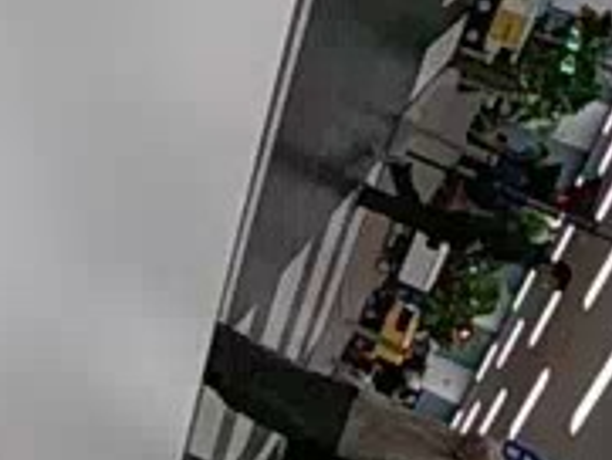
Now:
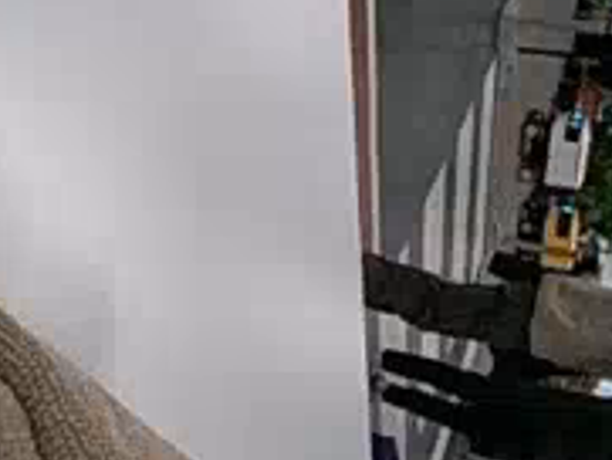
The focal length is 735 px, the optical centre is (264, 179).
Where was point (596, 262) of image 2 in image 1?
[424, 361]
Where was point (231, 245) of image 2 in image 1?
[107, 364]
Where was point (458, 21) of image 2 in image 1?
[361, 114]
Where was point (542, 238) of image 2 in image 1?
[381, 328]
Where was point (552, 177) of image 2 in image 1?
[406, 276]
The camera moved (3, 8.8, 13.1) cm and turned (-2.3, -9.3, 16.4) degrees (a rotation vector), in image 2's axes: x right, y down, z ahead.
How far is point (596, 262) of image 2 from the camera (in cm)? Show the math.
Same point in image 1: (424, 361)
Lens distortion: small
Corrected for the turn = (424, 361) rotated by (2.3, 9.3, -16.4) degrees = (595, 267)
Shift in y = 267 - 262 = 5 px, too small to triangulate
Depth by eye ≈ 775.2 cm
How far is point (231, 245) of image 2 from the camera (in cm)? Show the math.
Same point in image 1: (107, 364)
Lens distortion: small
Corrected for the turn = (107, 364) rotated by (2.3, 9.3, -16.4) degrees = (281, 350)
Shift in y = 350 - 245 = 105 px
Pixels from centre = 350 - 179 = 171 px
Depth = (focal length * move down - pixels from centre * move ahead) / shift = (735 * 8.8 - 171 * 13.1) / 105 = (6468 - 2240.1) / 105 = 4227.9 / 105 = 40.3 cm
